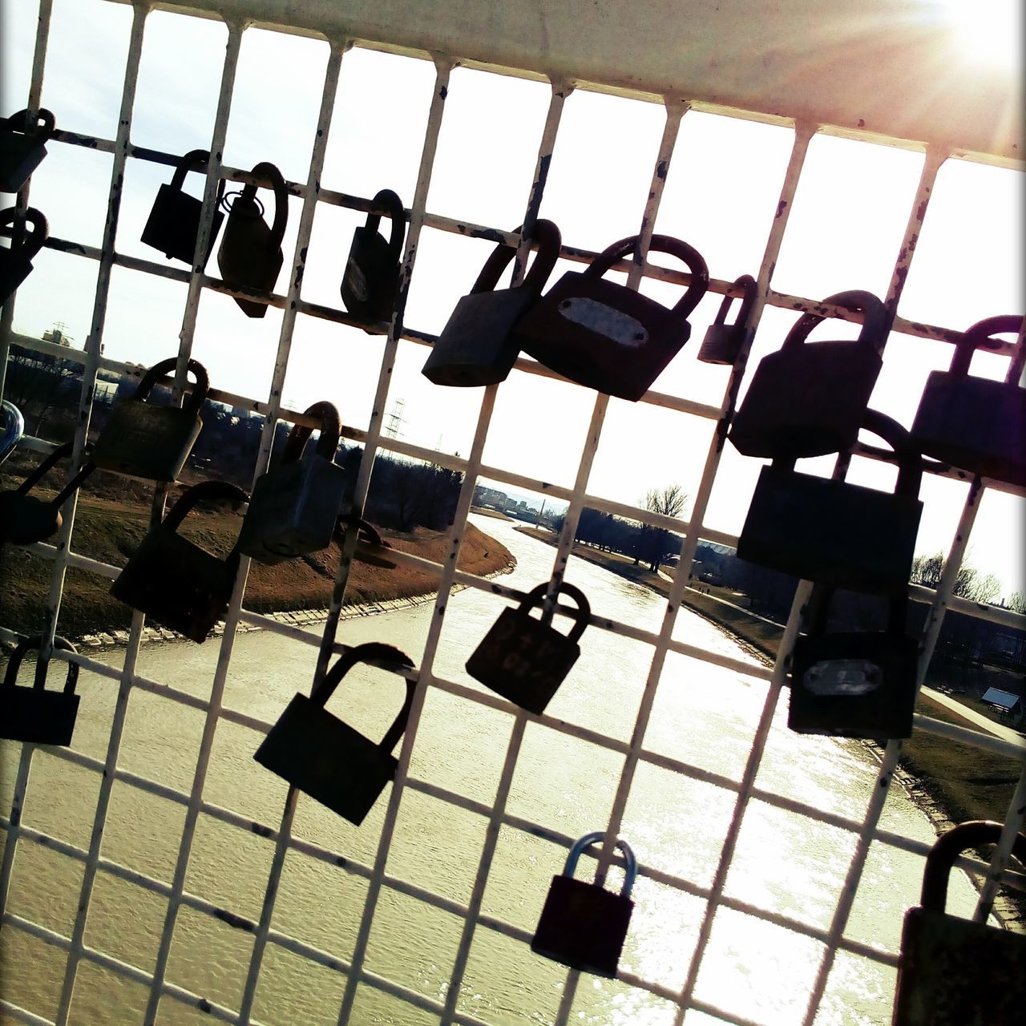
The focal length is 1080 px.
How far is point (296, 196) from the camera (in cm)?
45.0
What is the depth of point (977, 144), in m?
0.383
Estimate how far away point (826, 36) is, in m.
0.390
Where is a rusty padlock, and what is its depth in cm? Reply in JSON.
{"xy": [838, 520], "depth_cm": 36.1}
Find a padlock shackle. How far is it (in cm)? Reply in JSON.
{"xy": [665, 248], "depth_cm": 40.5}
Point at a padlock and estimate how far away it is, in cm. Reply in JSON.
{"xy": [612, 323], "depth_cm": 38.1}
